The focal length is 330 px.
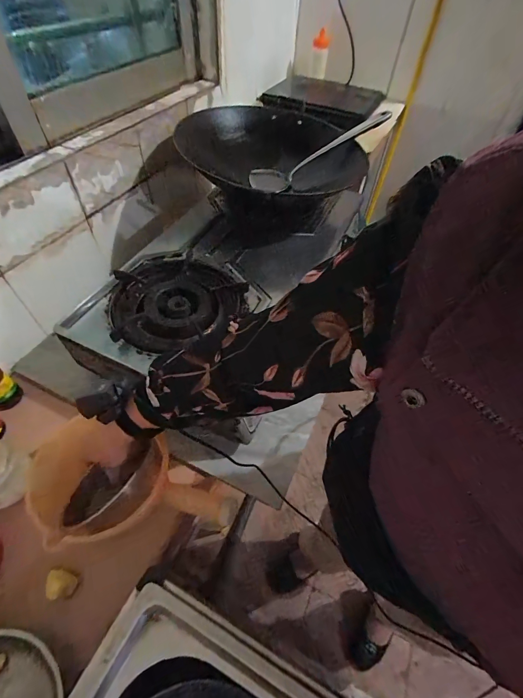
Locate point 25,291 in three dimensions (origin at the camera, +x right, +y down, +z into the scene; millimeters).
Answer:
(-439, -106, 607)

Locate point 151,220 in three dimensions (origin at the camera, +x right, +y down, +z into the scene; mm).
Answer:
(-283, -329, 837)

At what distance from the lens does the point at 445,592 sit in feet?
0.887

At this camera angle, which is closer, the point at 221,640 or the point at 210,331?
the point at 221,640

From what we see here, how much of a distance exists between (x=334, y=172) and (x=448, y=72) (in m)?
0.650

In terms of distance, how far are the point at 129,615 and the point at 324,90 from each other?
1.372 m

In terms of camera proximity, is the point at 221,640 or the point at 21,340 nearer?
the point at 221,640

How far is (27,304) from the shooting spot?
0.621m

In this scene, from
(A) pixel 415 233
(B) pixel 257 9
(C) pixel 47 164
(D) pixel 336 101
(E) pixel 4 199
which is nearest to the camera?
(A) pixel 415 233

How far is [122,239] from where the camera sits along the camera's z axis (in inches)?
31.32

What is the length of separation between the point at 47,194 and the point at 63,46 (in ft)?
1.095

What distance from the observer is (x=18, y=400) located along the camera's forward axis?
0.603m

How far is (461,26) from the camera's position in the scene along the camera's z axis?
3.199 ft

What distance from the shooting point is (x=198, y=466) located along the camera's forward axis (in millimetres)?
544

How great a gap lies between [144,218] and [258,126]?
35.8cm

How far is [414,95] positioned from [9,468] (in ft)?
4.844

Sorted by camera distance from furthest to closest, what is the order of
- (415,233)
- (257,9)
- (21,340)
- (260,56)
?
(260,56) > (257,9) > (21,340) > (415,233)

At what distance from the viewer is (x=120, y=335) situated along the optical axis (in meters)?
0.530

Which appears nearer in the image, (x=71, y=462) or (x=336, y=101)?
(x=71, y=462)

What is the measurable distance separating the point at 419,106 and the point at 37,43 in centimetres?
112.0

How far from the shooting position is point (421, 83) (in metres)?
1.072

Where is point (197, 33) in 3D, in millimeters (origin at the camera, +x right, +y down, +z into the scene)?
(-154, -758, 787)

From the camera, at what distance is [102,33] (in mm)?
668
